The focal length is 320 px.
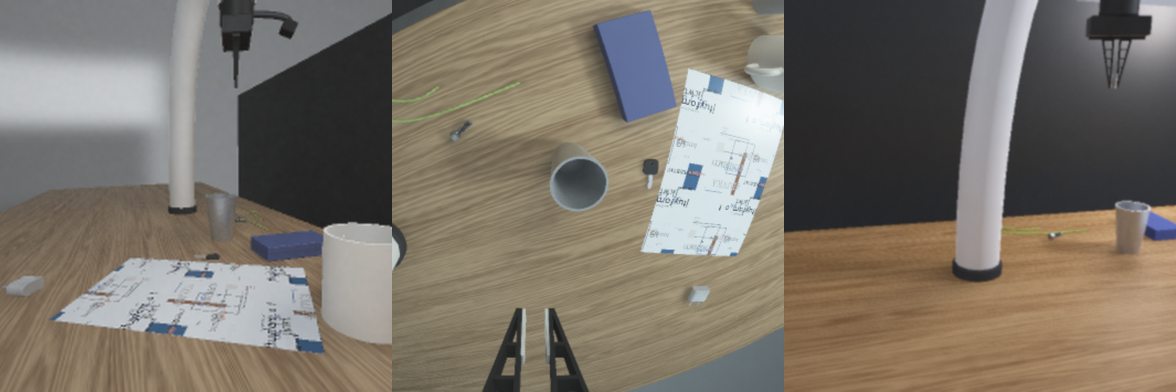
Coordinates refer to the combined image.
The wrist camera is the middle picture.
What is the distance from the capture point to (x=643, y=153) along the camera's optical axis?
1.511 feet

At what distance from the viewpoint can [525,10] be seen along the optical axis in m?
0.351

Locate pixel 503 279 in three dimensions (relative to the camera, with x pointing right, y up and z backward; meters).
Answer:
(-0.136, -0.138, -0.511)

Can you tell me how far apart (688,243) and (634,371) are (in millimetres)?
365

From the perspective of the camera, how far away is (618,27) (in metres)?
0.358

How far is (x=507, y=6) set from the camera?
0.345m

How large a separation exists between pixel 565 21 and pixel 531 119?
0.449ft

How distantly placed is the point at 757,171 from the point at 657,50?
28.1cm

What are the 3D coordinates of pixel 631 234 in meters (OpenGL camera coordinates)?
(0.071, -0.061, -0.516)

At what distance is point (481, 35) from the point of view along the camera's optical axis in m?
0.354

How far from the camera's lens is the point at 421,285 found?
0.492 meters

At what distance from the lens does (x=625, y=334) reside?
2.034 feet

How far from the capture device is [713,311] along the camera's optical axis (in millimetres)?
642

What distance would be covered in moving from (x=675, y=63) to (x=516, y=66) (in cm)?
21.5
